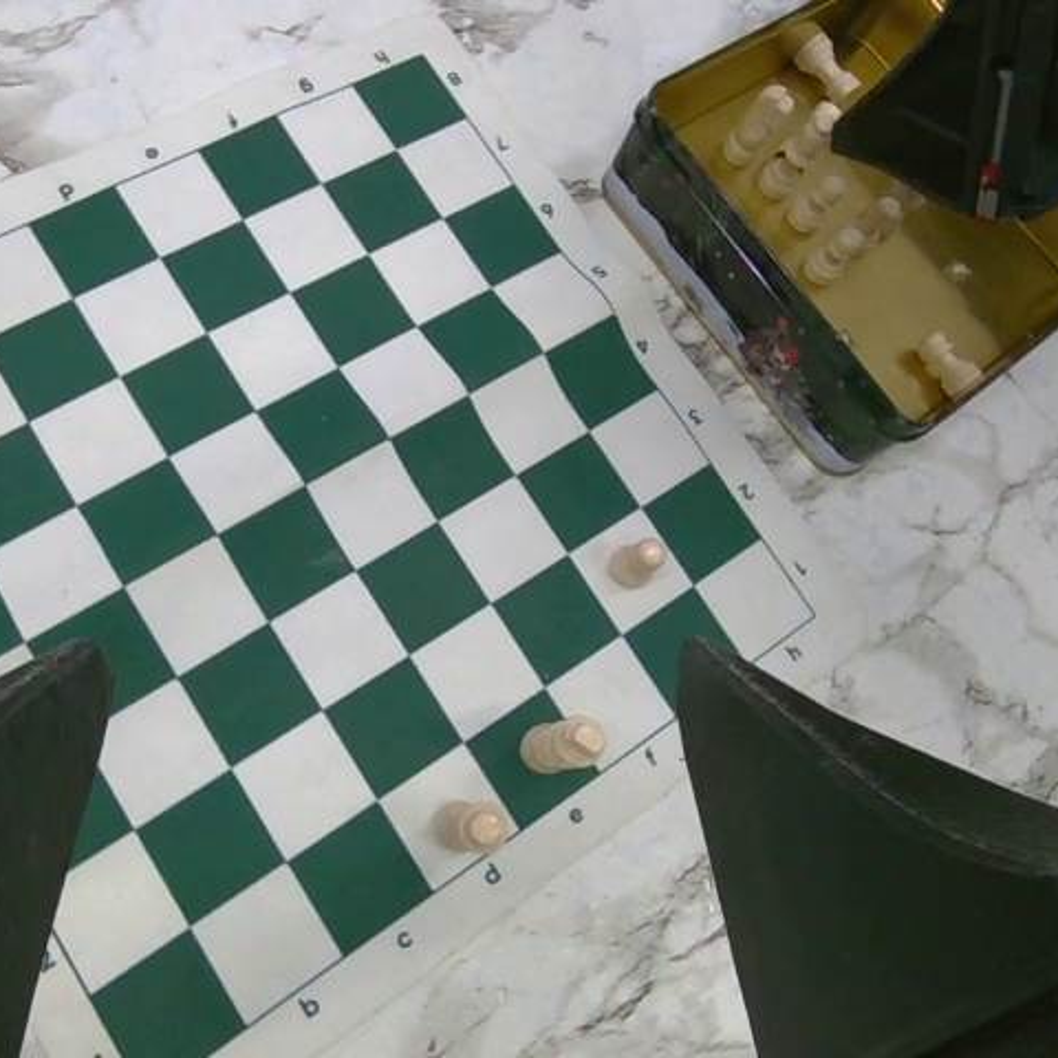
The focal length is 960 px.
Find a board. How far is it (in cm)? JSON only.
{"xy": [243, 406], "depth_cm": 36.4}
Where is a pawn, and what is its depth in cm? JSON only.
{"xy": [470, 821], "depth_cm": 32.5}
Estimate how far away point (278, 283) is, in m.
0.379
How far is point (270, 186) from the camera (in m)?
0.391
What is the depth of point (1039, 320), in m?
0.436
